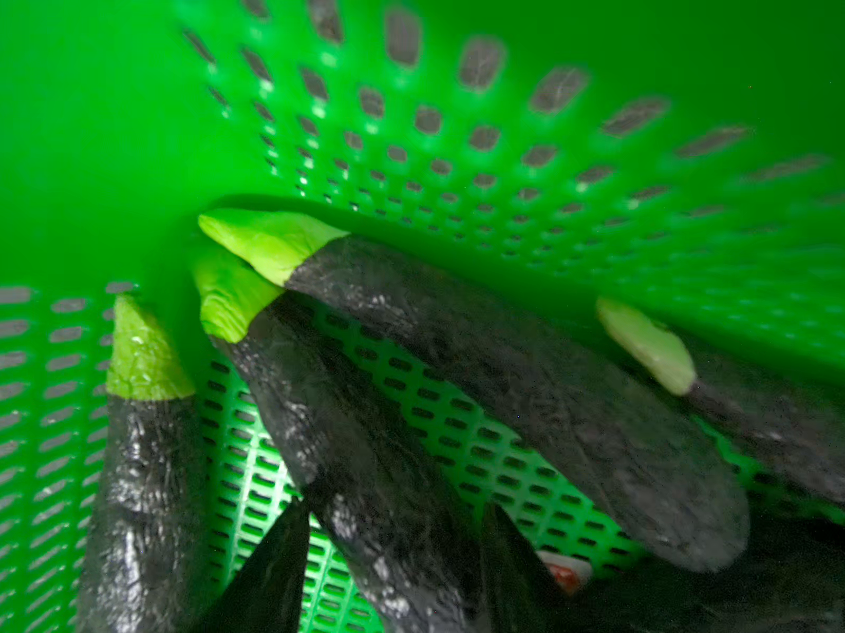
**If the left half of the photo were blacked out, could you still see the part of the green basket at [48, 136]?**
No

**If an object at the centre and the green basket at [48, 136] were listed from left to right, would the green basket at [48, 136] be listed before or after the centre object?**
Before

